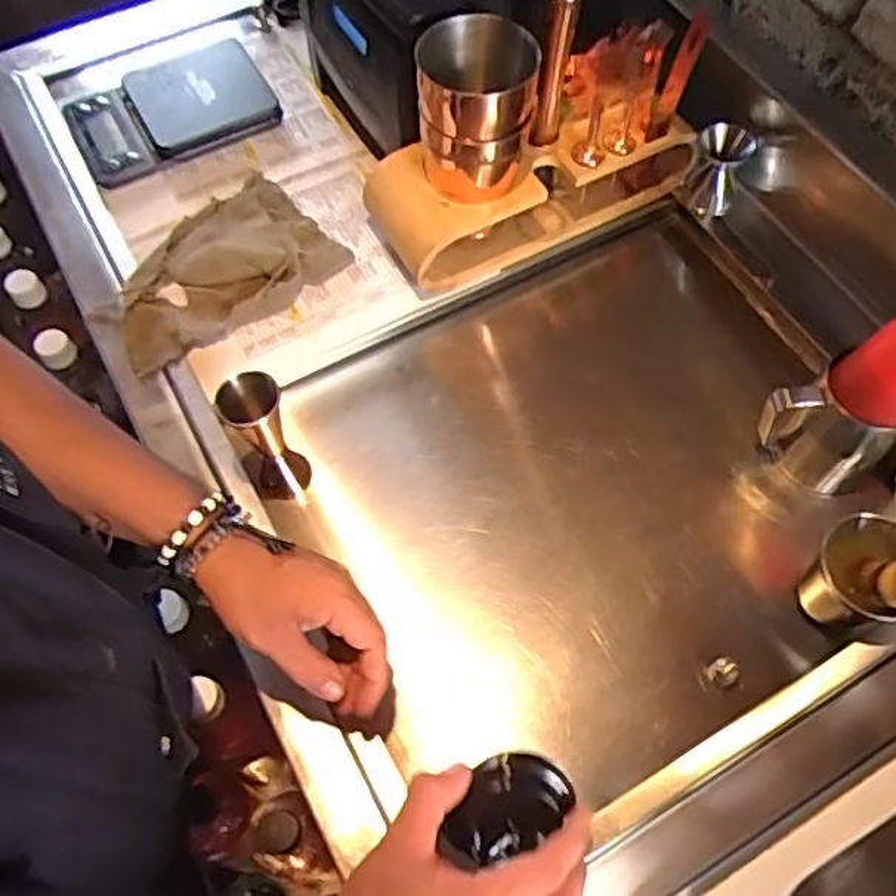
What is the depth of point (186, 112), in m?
0.81
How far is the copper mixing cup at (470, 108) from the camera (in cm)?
65.4
